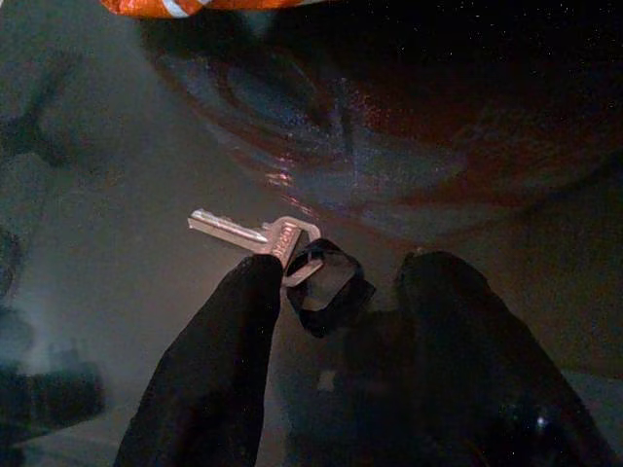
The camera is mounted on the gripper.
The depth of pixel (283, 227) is 123mm.
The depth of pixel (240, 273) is 91mm.
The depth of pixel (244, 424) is 64mm.
